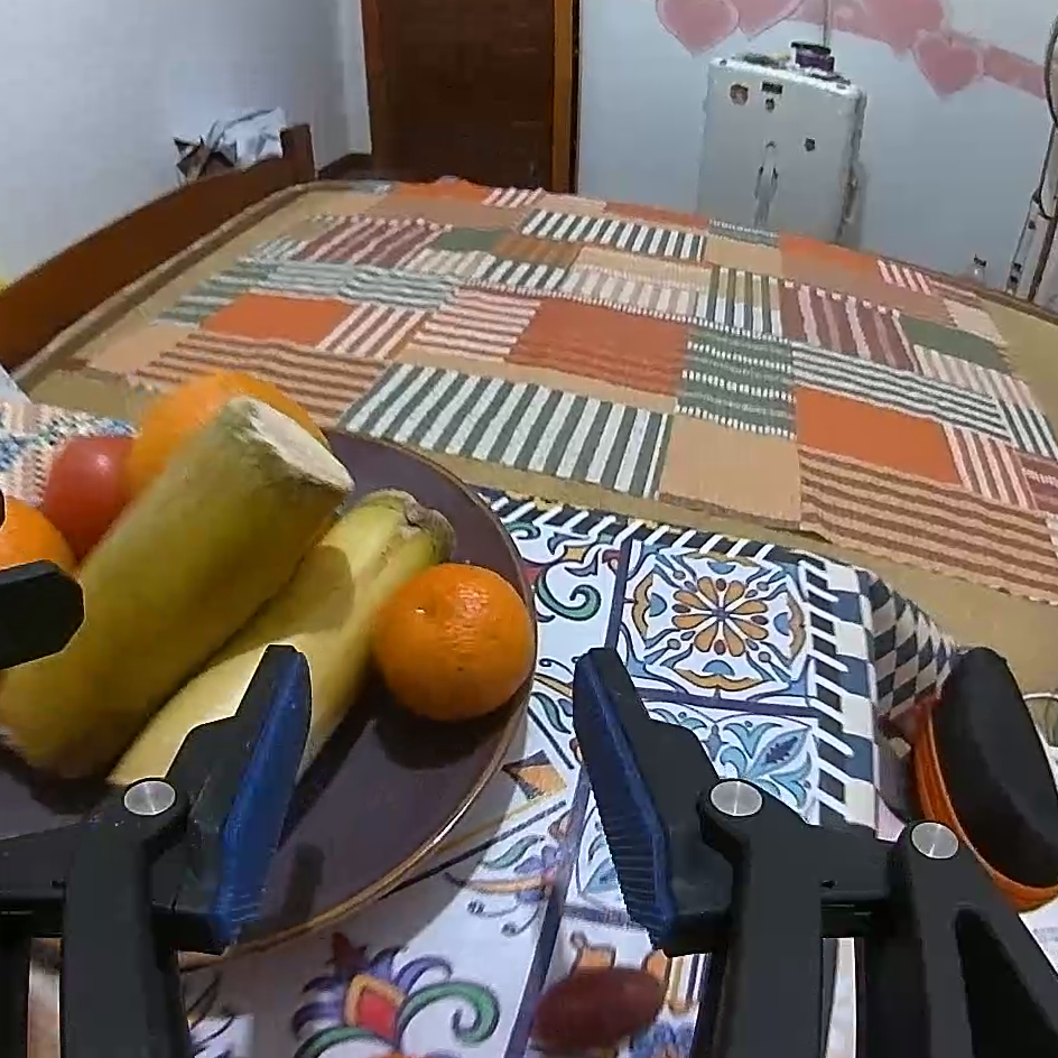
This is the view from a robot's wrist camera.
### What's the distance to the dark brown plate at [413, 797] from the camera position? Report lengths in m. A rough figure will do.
0.15 meters

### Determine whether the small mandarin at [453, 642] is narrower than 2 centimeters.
No

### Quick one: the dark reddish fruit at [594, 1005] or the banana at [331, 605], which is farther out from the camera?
The banana

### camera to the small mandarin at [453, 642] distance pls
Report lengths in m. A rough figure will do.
0.15 meters

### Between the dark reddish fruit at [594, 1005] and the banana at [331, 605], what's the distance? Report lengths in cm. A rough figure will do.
11 centimeters

